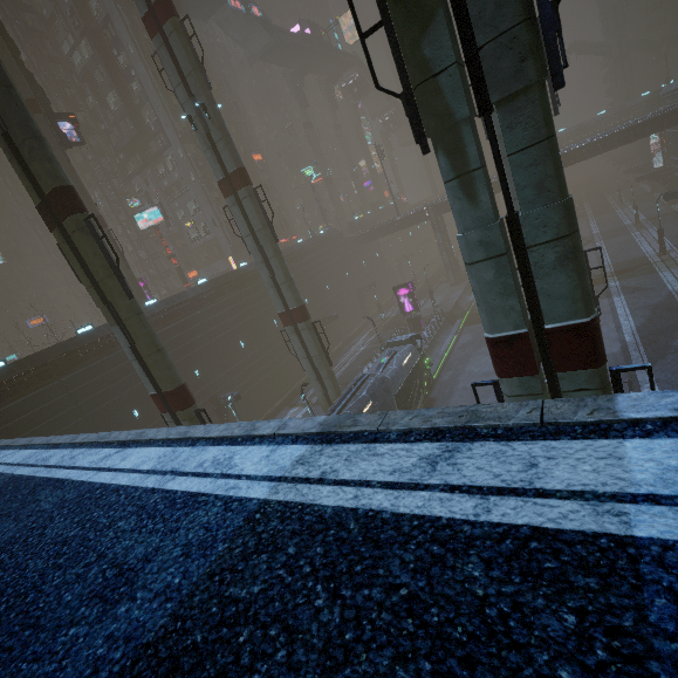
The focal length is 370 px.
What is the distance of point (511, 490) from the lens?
2080 mm

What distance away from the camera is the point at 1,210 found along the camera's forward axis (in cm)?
7146

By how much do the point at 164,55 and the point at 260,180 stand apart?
38174 millimetres

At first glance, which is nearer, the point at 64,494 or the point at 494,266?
the point at 64,494

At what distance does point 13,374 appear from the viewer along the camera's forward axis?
22.7 metres

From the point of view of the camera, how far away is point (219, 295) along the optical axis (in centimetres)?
3660

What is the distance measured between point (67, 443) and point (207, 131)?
21191 millimetres

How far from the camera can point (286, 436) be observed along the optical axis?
379 centimetres

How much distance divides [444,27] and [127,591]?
29.5 feet

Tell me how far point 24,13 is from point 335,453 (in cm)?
7700

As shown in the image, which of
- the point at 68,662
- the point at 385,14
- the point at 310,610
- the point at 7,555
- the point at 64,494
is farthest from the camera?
the point at 385,14

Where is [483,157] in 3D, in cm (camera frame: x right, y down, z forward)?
(292, -368, 777)

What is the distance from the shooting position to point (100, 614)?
2.40 meters

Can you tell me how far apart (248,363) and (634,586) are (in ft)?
122

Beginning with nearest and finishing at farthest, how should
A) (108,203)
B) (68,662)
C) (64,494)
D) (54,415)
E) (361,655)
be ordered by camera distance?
(361,655) → (68,662) → (64,494) → (54,415) → (108,203)

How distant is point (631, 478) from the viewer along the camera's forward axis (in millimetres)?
1868

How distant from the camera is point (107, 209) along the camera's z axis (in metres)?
59.5

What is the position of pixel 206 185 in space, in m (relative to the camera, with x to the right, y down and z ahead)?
(-17.38, -20.02, 49.50)

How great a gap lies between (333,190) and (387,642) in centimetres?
6909

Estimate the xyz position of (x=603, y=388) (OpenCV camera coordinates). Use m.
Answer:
(5.67, 1.07, 8.09)

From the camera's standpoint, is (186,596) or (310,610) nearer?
(310,610)

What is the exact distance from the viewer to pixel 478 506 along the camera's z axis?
2.06 metres
